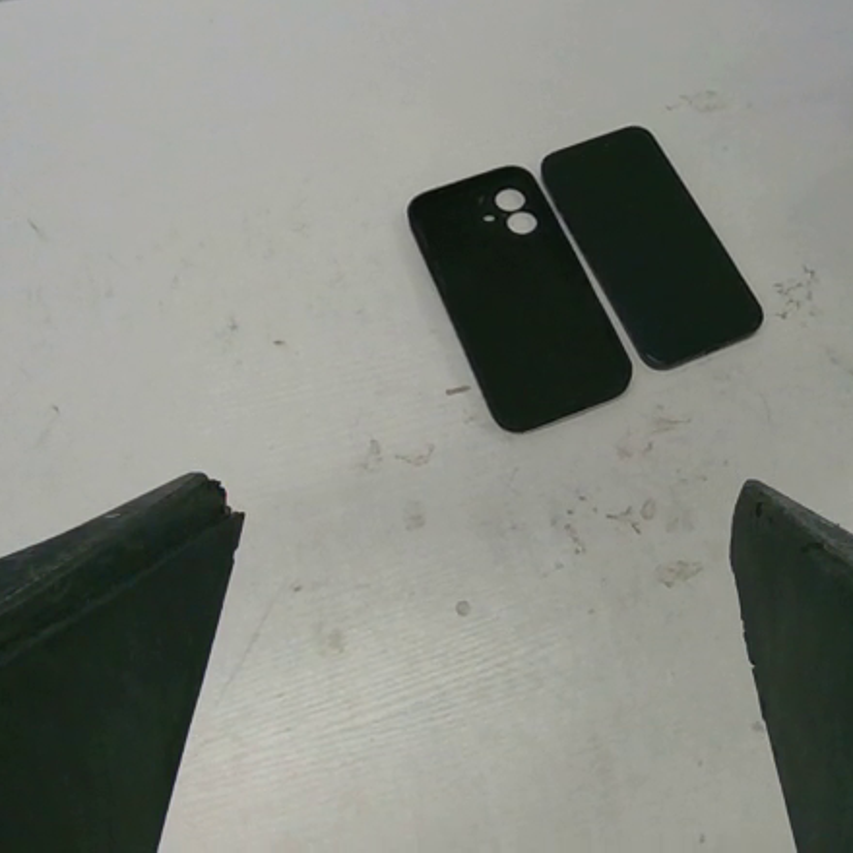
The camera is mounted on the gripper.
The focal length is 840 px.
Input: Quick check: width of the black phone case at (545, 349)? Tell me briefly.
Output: Around 7.7 cm across.
